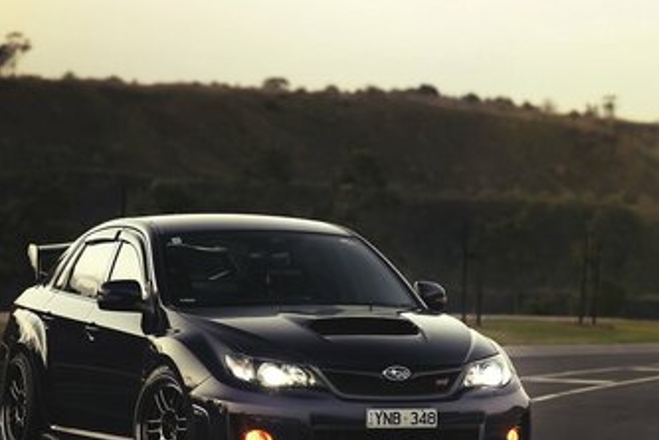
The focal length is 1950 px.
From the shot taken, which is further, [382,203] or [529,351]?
[382,203]

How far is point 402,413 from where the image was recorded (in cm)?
1153

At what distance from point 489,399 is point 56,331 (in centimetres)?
342

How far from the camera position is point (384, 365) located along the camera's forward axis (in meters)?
11.6

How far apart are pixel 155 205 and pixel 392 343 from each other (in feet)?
129

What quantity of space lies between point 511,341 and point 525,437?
1065 inches

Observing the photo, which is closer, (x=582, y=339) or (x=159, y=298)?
(x=159, y=298)

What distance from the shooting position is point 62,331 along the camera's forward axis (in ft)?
44.6

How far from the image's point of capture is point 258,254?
13.2 meters

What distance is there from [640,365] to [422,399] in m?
20.4

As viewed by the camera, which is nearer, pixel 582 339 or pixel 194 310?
pixel 194 310

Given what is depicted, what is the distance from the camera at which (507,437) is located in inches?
472

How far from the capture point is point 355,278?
13450 millimetres

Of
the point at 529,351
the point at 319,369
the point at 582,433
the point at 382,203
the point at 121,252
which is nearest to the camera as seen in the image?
the point at 319,369

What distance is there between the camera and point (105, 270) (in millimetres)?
13776

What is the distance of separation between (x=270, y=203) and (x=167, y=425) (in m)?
65.8

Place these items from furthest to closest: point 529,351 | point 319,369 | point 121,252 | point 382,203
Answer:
point 382,203, point 529,351, point 121,252, point 319,369

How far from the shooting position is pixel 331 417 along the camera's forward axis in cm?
1145

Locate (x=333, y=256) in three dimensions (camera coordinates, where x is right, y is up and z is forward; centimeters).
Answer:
(3, -25, 1354)

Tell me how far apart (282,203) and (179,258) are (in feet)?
217

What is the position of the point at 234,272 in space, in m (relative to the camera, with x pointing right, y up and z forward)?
(-0.63, -0.35, 13.02)

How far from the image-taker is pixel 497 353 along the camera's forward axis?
39.9 ft

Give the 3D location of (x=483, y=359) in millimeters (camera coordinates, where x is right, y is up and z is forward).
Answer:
(951, -859, 12021)
